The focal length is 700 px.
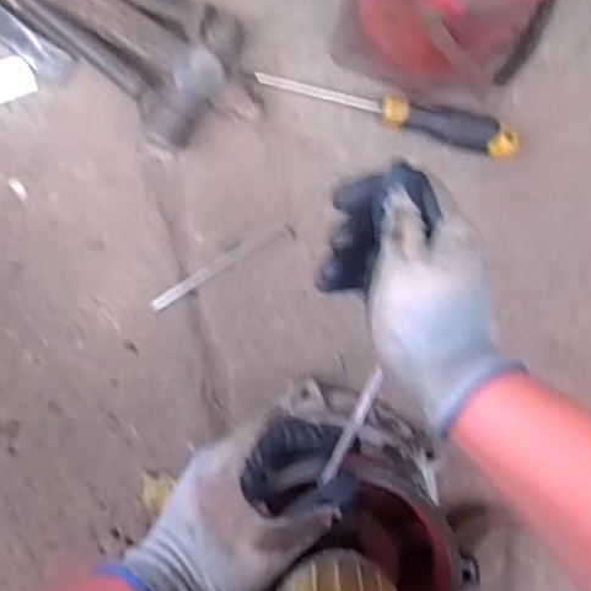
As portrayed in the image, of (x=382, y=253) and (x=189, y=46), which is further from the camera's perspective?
(x=189, y=46)

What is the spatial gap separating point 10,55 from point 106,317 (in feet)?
0.80

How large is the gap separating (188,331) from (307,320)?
0.11 meters

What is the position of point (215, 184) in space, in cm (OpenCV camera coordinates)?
(-7.1, -9.8, 62.0)

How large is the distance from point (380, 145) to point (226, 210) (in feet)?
0.49

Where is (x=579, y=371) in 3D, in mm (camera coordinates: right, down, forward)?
(254, 68, 617)

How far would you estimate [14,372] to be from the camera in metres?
0.65

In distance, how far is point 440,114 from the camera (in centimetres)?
57.8

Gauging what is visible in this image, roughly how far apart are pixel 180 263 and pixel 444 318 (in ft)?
1.01

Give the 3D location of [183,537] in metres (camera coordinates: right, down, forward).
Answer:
(-0.068, 0.147, 0.422)

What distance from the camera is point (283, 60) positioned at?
0.60 m

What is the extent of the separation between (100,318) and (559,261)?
41.6 centimetres

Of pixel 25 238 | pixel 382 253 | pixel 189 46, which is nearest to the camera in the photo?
pixel 382 253

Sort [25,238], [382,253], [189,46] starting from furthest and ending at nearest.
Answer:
1. [25,238]
2. [189,46]
3. [382,253]

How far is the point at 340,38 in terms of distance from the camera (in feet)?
1.98

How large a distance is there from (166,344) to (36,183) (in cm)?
18.7

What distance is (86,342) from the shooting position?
0.64 meters

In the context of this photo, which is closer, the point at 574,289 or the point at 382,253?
the point at 382,253

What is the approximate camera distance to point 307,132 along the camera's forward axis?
61.4 cm

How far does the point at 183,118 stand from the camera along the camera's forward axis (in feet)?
1.91

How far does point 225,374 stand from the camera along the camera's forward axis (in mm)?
638

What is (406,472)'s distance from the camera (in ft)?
1.86

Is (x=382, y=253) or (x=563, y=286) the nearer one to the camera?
(x=382, y=253)
